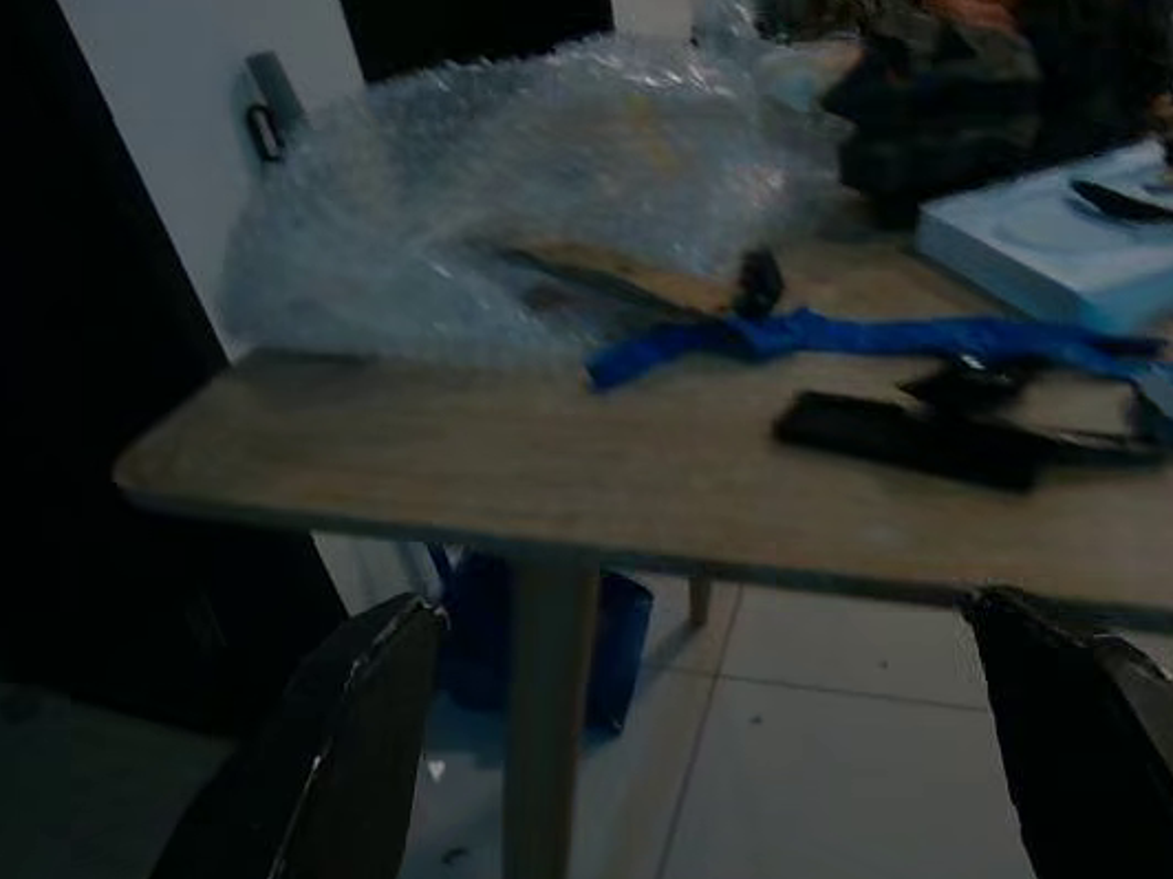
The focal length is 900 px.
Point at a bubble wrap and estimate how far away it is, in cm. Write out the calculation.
Location: (627, 144)
Edge pixels: (225, 267), (832, 153)
Size in pixels = sqrt((832 - 225)^2 + (267 - 153)^2) = 618 px
True size: about 28.7 cm
Distance from the camera = focal length * true size / size in pixels = 900 * 28.7 / 618 = 41.8 cm
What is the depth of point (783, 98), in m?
0.449
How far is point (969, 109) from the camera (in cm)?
43.0
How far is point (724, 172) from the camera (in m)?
0.437
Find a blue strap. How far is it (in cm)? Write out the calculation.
Location: (984, 340)
Edge pixels: (605, 349), (1096, 347)
Size in pixels = sqrt((1096 - 605)^2 + (349 - 347)^2) = 491 px
True size: about 19.1 cm
Distance from the camera = focal length * true size / size in pixels = 900 * 19.1 / 491 = 35.0 cm
